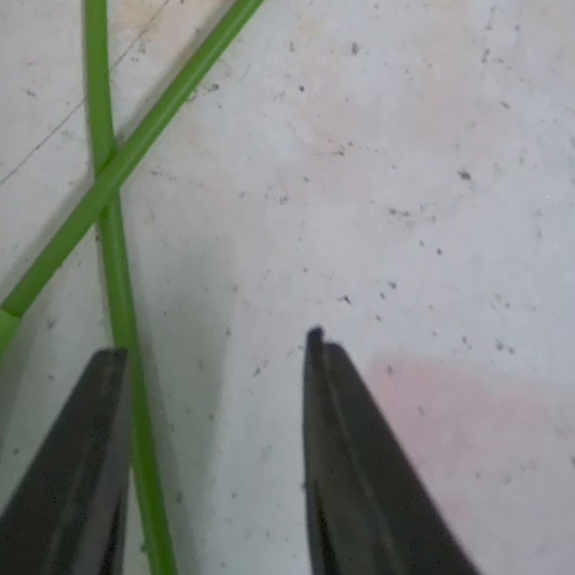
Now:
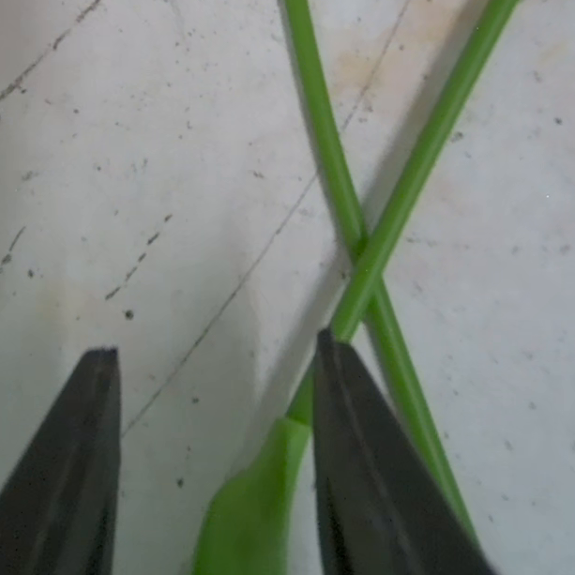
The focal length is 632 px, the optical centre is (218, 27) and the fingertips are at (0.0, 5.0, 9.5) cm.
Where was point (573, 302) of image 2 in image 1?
[281, 247]
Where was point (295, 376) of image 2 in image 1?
[18, 277]
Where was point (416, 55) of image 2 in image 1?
[194, 10]
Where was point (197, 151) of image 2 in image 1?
out of view
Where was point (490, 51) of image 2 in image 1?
[249, 17]
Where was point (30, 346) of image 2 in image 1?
out of view
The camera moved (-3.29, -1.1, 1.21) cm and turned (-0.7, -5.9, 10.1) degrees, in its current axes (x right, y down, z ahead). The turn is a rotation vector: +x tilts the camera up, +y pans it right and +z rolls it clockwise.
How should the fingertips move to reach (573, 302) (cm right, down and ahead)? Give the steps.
In image 1: (281, 247)
Lens distortion: small
Corrected for the turn = (281, 247) rotated by (0.7, 5.9, -10.1) degrees = (385, 222)
Disparity in x = 385 - 573 = -188 px
Pixels from centre = 385 - 218 = 167 px
Depth = (focal length * move right - pixels from centre * move ahead) / disparity = (632 * (-3.29) - 167 * 1.21) / (-188) = (-2079.28 - 202.07) / (-188) = -2281.35 / (-188) = 12.1 cm
Right of the camera: about 6.8 cm
Down from the camera: about 4.9 cm
Offset = (right, down, depth) - fingertips = (6.8, 4.9, 12.1) - (0.0, 5.0, 9.5) = (6.8, -0.1, 2.6) cm
Between the fingers? no
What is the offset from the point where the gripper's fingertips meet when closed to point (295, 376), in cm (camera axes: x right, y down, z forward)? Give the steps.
In image 1: (18, 277)
Lens distortion: small
Corrected for the turn = (18, 277) rotated by (0.7, 5.9, -10.1) degrees = (132, 287)
Disparity in x = 132 - 295 = -163 px
Pixels from centre = 132 - 218 = -86 px
Depth = (focal length * move right - pixels from centre * move ahead) / disparity = (632 * (-3.29) - (-86) * 1.21) / (-163) = (-2079.28 - (-104.06)) / (-163) = -1975.22 / (-163) = 12.1 cm
Right of the camera: about 1.5 cm
Down from the camera: about 6.3 cm
Offset = (right, down, depth) - fingertips = (1.5, 6.3, 12.1) - (0.0, 5.0, 9.5) = (1.5, 1.3, 2.6) cm
Between the fingers? no
